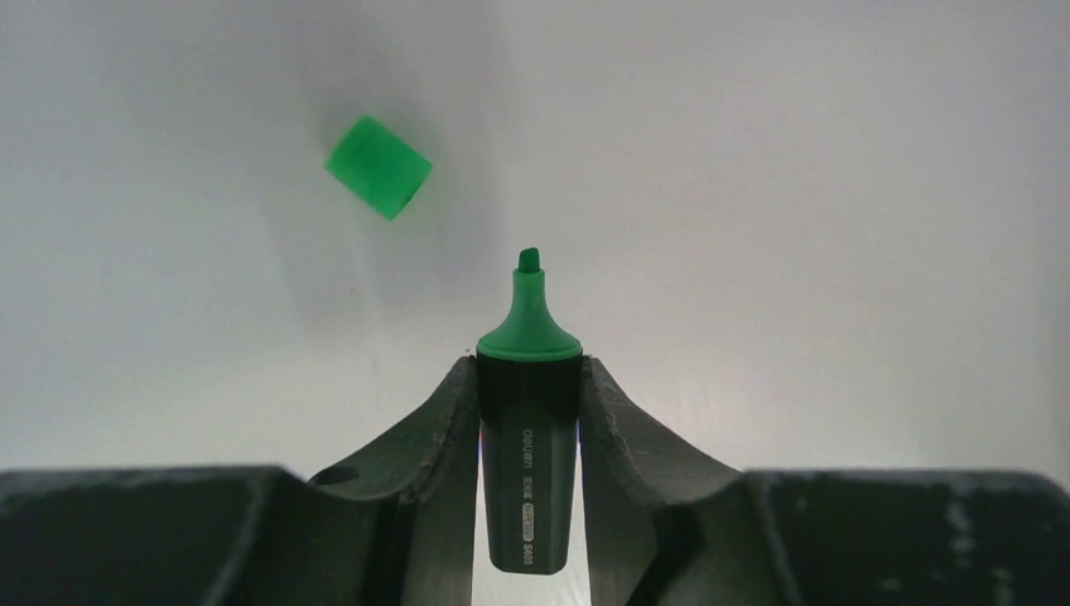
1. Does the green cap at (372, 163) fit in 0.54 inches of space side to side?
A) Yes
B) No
B
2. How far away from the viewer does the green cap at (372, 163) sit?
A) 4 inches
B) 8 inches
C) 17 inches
B
